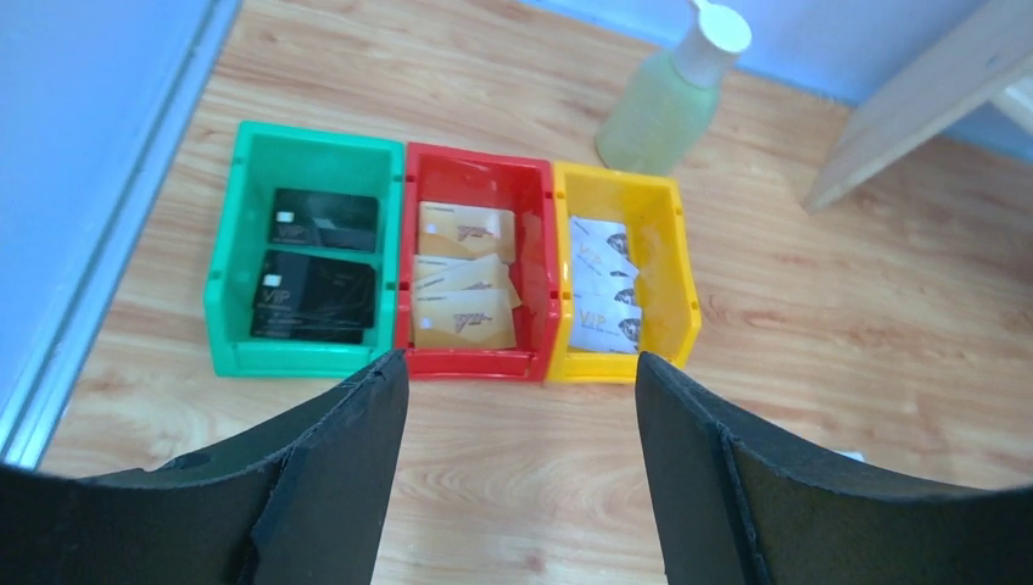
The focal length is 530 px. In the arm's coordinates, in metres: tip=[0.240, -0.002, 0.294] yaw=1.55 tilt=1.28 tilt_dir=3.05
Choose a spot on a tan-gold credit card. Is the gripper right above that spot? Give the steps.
Tan-gold credit card: at (468, 232)
Going straight down, the gripper lands at: (430, 453)
Gap right in the image ≈ 0.018 m
Gap up in the image ≈ 0.194 m
Image right, in the arm's axes = (cos(yaw), sin(yaw)) = (cos(1.55), sin(1.55)) = (0.021, 1.000)
Image up, in the arm's axes = (-sin(yaw), cos(yaw)) = (-1.000, 0.021)
Move = gap right × image right + gap up × image up = 0.018 × (0.021, 1.000) + 0.194 × (-1.000, 0.021) = (-0.194, 0.022) m
Goal = tip + move = (0.240, -0.002) + (-0.194, 0.022) = (0.046, 0.020) m
Distance to move = √((-0.194)² + 0.022²) = 0.195 m
Lined up (within 0.02 m)? 0.195 ≥ 0.02, so no
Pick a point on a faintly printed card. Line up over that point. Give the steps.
Faintly printed card: at (608, 319)
Going straight down, the gripper lands at: (430, 453)
Gap right in the image ≈ 0.152 m
Gap up in the image ≈ 0.125 m
Image right, in the arm's axes = (cos(yaw), sin(yaw)) = (cos(1.55), sin(1.55)) = (0.021, 1.000)
Image up, in the arm's axes = (-sin(yaw), cos(yaw)) = (-1.000, 0.021)
Move = gap right × image right + gap up × image up = 0.152 × (0.021, 1.000) + 0.125 × (-1.000, 0.021) = (-0.122, 0.155) m
Goal = tip + move = (0.240, -0.002) + (-0.122, 0.155) = (0.118, 0.153) m
Distance to move = √((-0.122)² + 0.155²) = 0.197 m
Lined up already (within 0.02 m)? 0.197 ≥ 0.02, so no
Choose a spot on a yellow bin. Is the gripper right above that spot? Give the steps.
Yellow bin: at (601, 194)
Going straight down, the gripper lands at: (430, 453)
Gap right in the image ≈ 0.130 m
Gap up in the image ≈ 0.227 m
Image right, in the arm's axes = (cos(yaw), sin(yaw)) = (cos(1.55), sin(1.55)) = (0.021, 1.000)
Image up, in the arm's axes = (-sin(yaw), cos(yaw)) = (-1.000, 0.021)
Move = gap right × image right + gap up × image up = 0.130 × (0.021, 1.000) + 0.227 × (-1.000, 0.021) = (-0.224, 0.135) m
Goal = tip + move = (0.240, -0.002) + (-0.224, 0.135) = (0.016, 0.133) m
Distance to move = √((-0.224)² + 0.135²) = 0.262 m
Lined up (within 0.02 m)? 0.262 ≥ 0.02, so no
